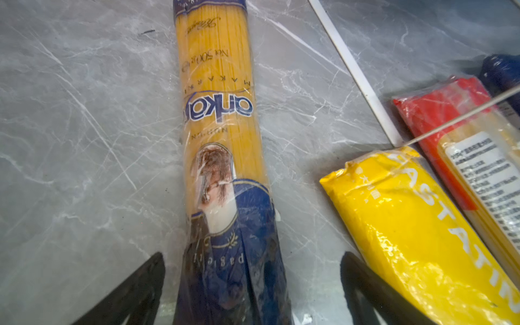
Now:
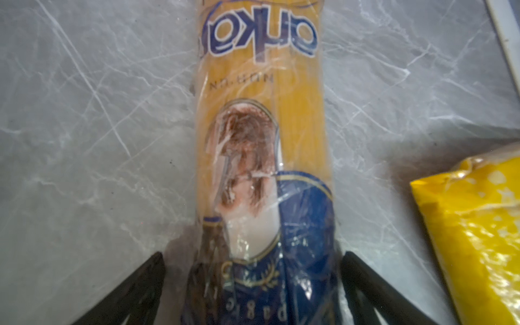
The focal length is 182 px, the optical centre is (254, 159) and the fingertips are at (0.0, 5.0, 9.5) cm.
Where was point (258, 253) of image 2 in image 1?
[225, 227]
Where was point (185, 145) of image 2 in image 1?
[176, 177]
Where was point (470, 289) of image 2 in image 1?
[362, 240]
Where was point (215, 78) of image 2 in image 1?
[194, 133]
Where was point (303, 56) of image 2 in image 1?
[243, 117]
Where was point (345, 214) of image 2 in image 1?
[288, 210]
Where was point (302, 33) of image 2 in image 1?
[242, 105]
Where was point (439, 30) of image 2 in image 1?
[329, 92]
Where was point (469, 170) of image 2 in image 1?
[346, 168]
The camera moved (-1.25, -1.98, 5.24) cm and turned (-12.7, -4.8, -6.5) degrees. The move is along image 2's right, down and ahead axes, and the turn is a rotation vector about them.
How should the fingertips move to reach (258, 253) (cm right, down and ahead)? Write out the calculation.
Match in image 1: (225, 227)
Lens distortion: small
Without the rotation = (225, 227) rotated by (12.7, 4.8, 6.5) degrees = (237, 181)
Disparity in y = 181 − 253 = -72 px
Pixels from centre = 181 − 159 = 22 px
Depth = (focal length × move down − pixels from centre × move ahead) / disparity = (182 × (-1.98) − 22 × 5.24) / (-72) = (-360.36 − 115.28) / (-72) = -475.64 / (-72) = 6.6 cm
Right of the camera ≈ 0.1 cm
Down from the camera ≈ 3.2 cm
Offset = (right, down, depth) − fingertips = (0.1, 3.2, 6.6) − (0.0, 5.0, 9.5) = (0.1, -1.8, -2.9) cm
Is that point where the fingertips would close? no
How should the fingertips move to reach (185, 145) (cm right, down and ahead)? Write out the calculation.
Match in image 1: (176, 177)
Lens distortion: small, but non-square pixels can throw off triangulation
Depth ≈ 10.6 cm
Right of the camera = (x − centre x) × depth / focal length = (185 − 254) × 10.6 / 182 = -4.0 cm
Down from the camera = (y − centre y) × depth / focal length = (145 − 159) × 10.6 / 182 = -0.8 cm
Offset = (right, down, depth) − fingertips = (-4.0, -0.8, 10.6) − (0.0, 5.0, 9.5) = (-4.0, -5.8, 1.1) cm
Is that point where the fingertips would close? no
